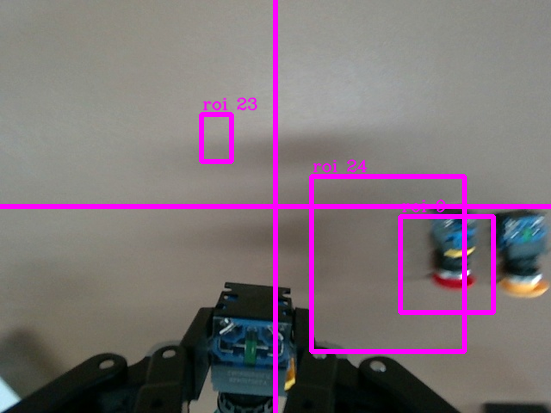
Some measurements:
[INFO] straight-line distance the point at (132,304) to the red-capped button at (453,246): 36.3 centimetres.
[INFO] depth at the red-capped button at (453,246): 30.9 centimetres.
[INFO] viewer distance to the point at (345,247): 35.6 centimetres.
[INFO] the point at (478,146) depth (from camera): 31.7 centimetres.
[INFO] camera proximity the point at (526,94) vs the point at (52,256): The point at (526,94).
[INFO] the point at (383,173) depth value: 33.2 centimetres.
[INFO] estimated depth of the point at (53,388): 9.9 centimetres.
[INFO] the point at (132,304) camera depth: 40.4 centimetres.
